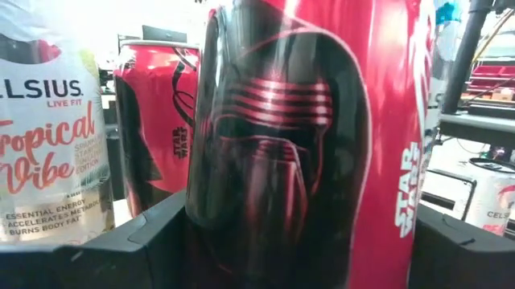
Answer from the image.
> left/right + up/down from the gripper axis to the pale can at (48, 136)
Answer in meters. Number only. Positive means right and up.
[-0.101, 0.021]
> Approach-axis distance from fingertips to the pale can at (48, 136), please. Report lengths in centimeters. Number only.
0.9
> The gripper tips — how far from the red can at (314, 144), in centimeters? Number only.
5.8
